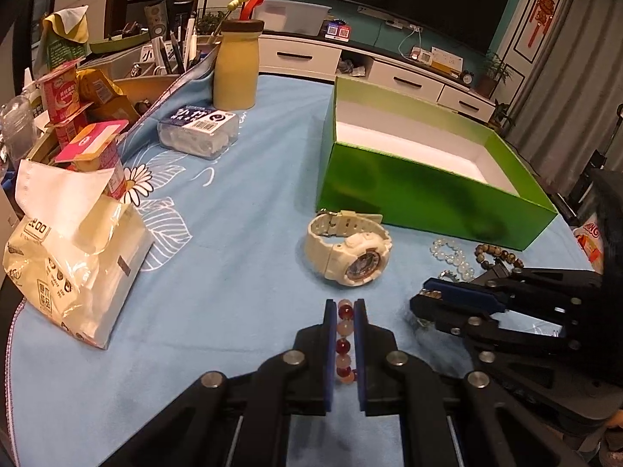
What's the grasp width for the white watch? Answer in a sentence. I'd say 2.4 inches.
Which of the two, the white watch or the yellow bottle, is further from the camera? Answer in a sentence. That's the yellow bottle.
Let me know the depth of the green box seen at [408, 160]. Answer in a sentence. I'd estimate 7.7 inches.
